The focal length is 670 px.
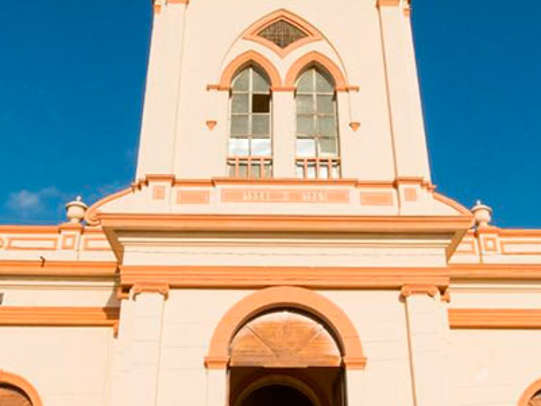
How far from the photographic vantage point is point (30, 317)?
14325 mm

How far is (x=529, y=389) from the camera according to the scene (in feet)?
45.5

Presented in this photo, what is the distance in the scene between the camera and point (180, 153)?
45.6 feet

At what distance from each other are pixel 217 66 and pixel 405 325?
719 cm

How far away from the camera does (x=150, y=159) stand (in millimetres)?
13838

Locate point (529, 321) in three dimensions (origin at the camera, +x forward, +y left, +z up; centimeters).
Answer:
(1445, -565, -260)

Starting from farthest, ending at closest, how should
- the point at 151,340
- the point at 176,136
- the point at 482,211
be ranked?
the point at 482,211 > the point at 176,136 > the point at 151,340

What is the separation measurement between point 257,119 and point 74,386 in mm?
6871

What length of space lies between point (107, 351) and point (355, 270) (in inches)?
222

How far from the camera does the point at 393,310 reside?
11982mm

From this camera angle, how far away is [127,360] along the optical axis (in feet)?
37.0

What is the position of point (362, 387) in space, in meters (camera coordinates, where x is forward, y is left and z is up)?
(11.32, -1.57, -3.16)

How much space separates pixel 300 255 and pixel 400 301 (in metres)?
2.02

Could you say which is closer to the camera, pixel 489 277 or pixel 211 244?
pixel 211 244

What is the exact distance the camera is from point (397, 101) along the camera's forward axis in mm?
14705

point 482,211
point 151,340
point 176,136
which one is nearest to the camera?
point 151,340

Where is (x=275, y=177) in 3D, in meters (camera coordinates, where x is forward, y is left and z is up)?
(13.81, -0.11, 0.51)

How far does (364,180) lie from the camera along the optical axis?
13.7 meters

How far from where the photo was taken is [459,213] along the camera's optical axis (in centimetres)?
1314

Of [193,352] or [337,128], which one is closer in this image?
[193,352]

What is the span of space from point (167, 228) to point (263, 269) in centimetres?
193

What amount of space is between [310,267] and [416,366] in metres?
2.57

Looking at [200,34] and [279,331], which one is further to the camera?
[200,34]
